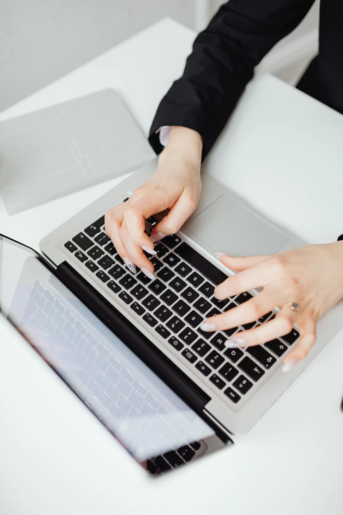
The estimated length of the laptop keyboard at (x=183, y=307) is 0.25 meters.
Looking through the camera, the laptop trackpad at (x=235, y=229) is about 0.57 meters away.
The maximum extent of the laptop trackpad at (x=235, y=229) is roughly 0.11 meters.
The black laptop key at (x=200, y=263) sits 0.54 meters from the camera.
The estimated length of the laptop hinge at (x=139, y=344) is 0.25 meters.
